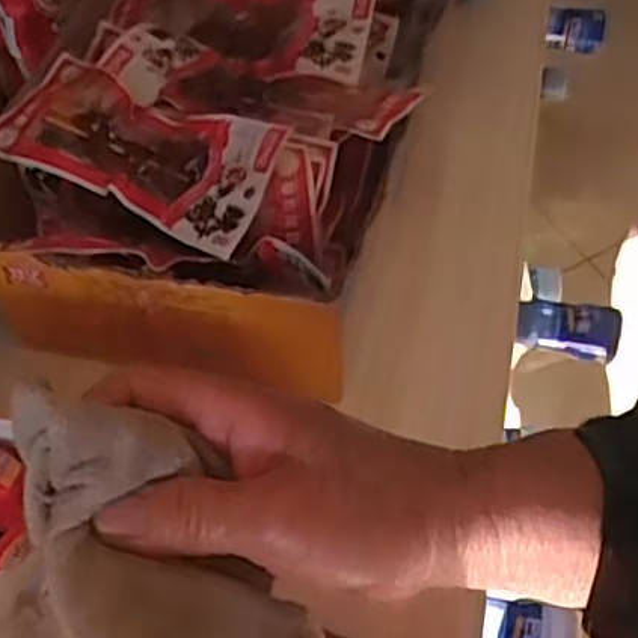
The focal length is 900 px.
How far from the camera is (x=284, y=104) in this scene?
0.557 meters

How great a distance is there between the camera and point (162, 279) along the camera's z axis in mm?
497

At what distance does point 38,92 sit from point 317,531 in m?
0.395

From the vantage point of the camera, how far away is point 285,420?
30.8 cm

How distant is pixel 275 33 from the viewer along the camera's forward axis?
24.55 inches

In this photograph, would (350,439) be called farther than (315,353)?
No

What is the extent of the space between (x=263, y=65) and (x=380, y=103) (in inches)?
4.01

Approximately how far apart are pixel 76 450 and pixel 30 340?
1.040 ft

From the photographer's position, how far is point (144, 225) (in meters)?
0.519

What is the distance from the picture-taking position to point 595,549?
0.313m

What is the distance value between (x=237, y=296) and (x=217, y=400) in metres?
0.179

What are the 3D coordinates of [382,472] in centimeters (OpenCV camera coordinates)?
(2.1, 5.1, 30.0)

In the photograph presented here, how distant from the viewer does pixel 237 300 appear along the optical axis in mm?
492

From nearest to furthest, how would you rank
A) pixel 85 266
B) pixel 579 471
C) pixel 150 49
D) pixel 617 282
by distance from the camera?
1. pixel 579 471
2. pixel 85 266
3. pixel 150 49
4. pixel 617 282

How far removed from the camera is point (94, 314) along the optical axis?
21.21 inches

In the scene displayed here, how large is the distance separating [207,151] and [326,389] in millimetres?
161

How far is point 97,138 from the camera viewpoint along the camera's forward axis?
0.535 m

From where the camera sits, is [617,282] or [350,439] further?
[617,282]

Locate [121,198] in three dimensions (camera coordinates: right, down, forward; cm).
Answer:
(-11.2, -6.9, 52.0)

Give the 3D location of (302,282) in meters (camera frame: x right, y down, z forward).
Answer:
(-0.009, -0.021, 0.512)

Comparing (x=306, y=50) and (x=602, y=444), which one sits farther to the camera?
(x=306, y=50)

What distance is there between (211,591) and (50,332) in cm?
31.1

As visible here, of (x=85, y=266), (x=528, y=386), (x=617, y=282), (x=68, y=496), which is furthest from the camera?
(x=617, y=282)
